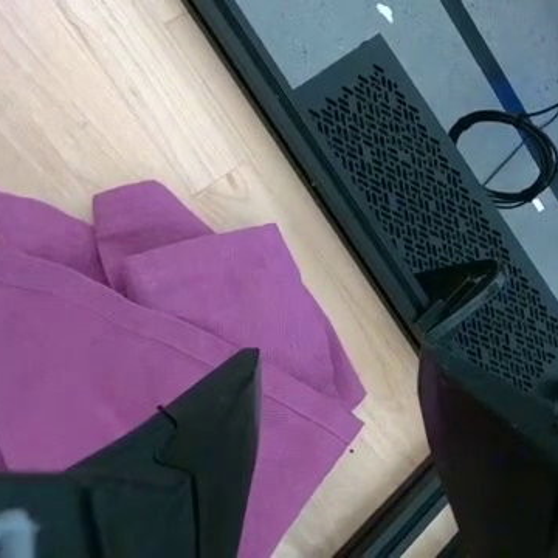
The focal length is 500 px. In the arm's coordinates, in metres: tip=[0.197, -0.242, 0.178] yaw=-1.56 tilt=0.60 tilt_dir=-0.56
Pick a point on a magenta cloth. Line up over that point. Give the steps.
Magenta cloth: pixel (107, 309)
Spot straight below the gripper: (196, 357)
Gap right in the picture ≈ -0.049 m
Gap up in the picture ≈ 0.023 m
Picture right, in the arm's axes = (cos(yaw), sin(yaw)) = (cos(-1.56), sin(-1.56)) = (0.011, -1.000)
Picture up, in the arm's axes = (-sin(yaw), cos(yaw)) = (1.000, 0.011)
Move = gap right × picture right + gap up × picture up = -0.049 × (0.011, -1.000) + 0.023 × (1.000, 0.011) = (0.022, 0.049) m
Target = tip + move = (0.197, -0.242) + (0.022, 0.049) = (0.219, -0.193) m
Length of the move = √(0.022² + 0.049²) = 0.054 m
Already lined up (within 0.02 m)? 0.054 ≥ 0.02, so no
